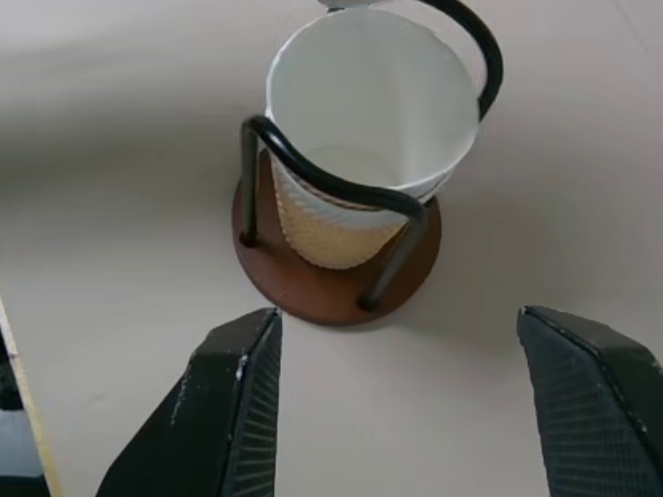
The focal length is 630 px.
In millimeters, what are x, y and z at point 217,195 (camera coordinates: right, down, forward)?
(-58, -27, 322)

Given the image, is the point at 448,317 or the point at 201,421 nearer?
the point at 201,421

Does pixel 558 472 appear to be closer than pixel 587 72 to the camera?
Yes

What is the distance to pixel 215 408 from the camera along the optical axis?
69 millimetres

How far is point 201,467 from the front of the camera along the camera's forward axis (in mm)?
63

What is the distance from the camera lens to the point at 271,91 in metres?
0.22

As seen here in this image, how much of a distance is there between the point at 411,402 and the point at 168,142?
18.0cm

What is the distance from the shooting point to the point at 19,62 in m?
0.33

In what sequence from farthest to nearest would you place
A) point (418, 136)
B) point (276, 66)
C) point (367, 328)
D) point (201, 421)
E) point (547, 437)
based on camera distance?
point (367, 328) > point (418, 136) > point (276, 66) > point (547, 437) > point (201, 421)

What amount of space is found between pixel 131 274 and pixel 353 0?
0.602 ft

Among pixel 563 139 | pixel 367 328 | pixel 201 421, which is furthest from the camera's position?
pixel 563 139

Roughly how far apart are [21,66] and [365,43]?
20.2cm

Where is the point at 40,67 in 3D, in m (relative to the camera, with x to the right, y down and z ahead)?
(-0.154, -0.096, 0.334)

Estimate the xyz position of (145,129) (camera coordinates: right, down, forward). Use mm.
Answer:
(-96, -62, 329)

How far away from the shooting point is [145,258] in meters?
0.31

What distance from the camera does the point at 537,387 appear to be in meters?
0.10

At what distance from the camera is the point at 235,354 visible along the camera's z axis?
0.08 meters

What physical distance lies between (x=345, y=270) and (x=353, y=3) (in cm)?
14.7

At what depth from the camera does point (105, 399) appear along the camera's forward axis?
0.28 m

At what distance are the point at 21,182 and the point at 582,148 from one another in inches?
11.81

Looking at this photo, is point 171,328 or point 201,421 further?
point 171,328

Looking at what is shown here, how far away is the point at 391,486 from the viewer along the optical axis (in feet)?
0.92

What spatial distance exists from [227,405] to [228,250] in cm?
24.7
